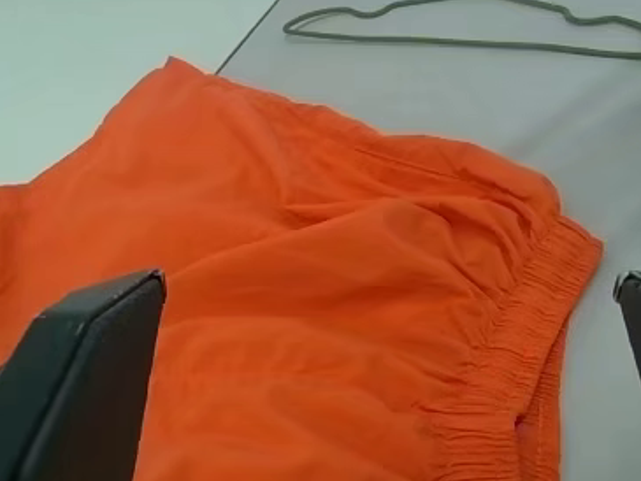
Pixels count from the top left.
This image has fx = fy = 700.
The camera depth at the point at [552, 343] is 10.9 inches.
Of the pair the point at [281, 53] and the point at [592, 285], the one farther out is the point at [281, 53].
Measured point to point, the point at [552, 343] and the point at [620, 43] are 10.3 inches apart.
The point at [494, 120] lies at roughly 16.3 inches from the camera.
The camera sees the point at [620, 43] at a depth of 17.7 inches.
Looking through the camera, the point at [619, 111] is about 15.7 inches away.
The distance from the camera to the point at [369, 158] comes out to 15.3 inches.
